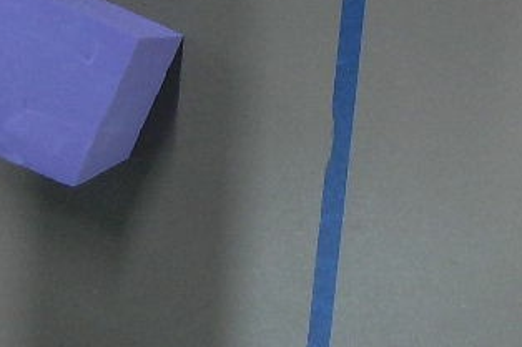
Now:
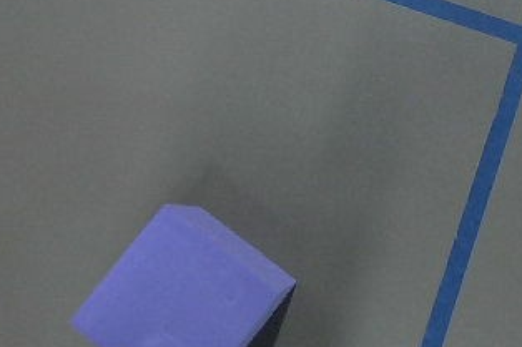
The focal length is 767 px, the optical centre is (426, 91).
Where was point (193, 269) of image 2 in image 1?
[35, 33]
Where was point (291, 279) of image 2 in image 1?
[171, 32]
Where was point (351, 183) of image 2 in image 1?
out of view
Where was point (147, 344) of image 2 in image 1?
[8, 124]
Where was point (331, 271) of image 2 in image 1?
[218, 16]
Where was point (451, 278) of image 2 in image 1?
out of view
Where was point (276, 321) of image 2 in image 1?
[172, 81]
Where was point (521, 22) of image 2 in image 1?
out of view
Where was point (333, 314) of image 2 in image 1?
[232, 61]
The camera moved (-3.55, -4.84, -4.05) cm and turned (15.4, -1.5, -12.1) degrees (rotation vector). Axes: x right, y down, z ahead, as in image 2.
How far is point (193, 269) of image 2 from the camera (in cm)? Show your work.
Same point in image 1: (35, 33)
Lens distortion: small
Corrected for the turn = (35, 33) rotated by (-15.4, 1.5, 12.1) degrees = (58, 160)
Parallax in x = 58 - 193 = -135 px
Pixels from centre = 58 - 426 = -368 px
Depth = (focal length * move right - pixels from centre * move ahead) / parallax = (767 * (-3.55) - (-368) * (-4.05)) / (-135) = (-2722.85 - 1490.4) / (-135) = -4213.25 / (-135) = 31.2 cm
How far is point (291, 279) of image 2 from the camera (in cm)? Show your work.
Same point in image 1: (171, 32)
Lens distortion: small
Corrected for the turn = (171, 32) rotated by (-15.4, 1.5, 12.1) degrees = (188, 188)
Parallax in x = 188 - 291 = -103 px
Pixels from centre = 188 - 426 = -238 px
Depth = (focal length * move right - pixels from centre * move ahead) / parallax = (767 * (-3.55) - (-238) * (-4.05)) / (-103) = (-2722.85 - 963.9) / (-103) = -3686.75 / (-103) = 35.8 cm
